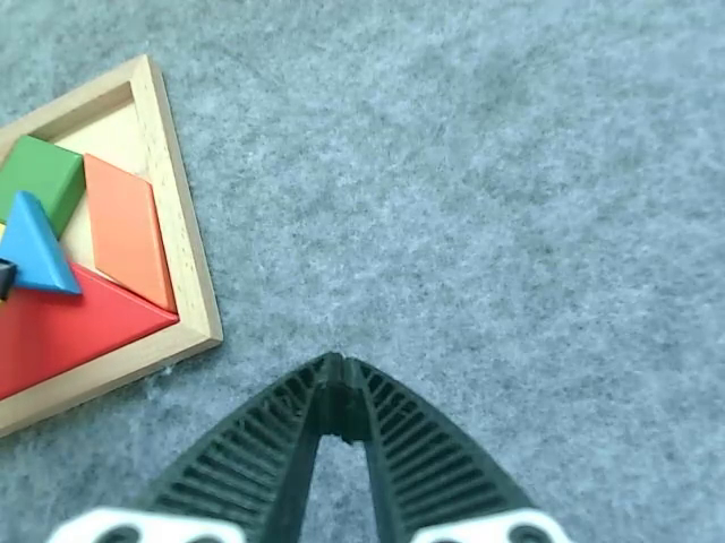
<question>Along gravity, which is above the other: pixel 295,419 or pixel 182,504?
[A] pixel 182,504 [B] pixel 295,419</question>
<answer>A</answer>
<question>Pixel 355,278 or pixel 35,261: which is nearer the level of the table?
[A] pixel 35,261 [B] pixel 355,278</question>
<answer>B</answer>
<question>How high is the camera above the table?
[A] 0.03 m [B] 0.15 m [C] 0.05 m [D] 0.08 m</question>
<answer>B</answer>
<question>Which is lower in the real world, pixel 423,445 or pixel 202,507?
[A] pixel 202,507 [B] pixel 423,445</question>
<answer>B</answer>
